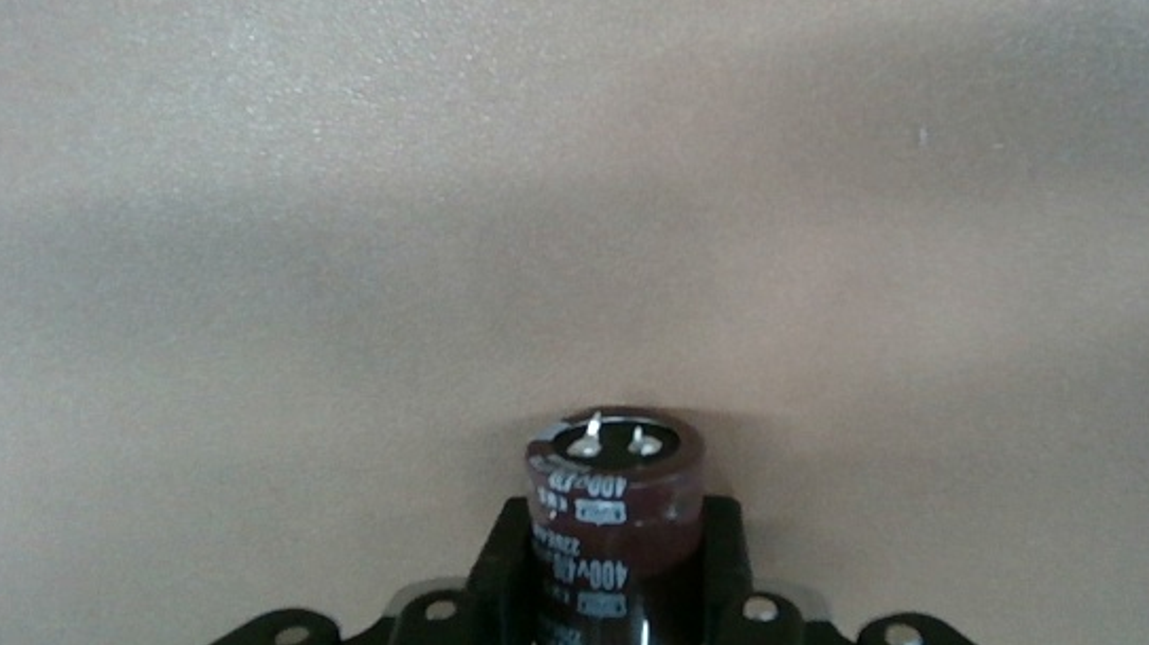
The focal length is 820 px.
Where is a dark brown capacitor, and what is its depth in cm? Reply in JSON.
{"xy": [606, 563], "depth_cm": 12.2}
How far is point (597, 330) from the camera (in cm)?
15.2
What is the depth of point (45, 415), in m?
0.17
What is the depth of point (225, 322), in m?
0.16
